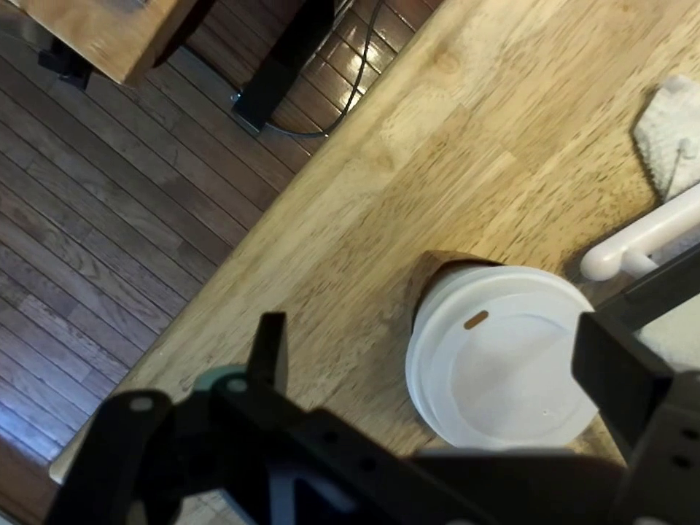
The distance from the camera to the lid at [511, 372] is 225 millimeters.
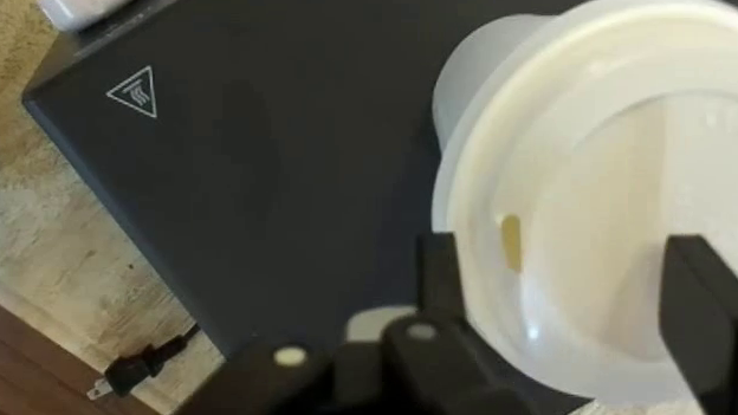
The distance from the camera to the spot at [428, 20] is 273 millimeters.
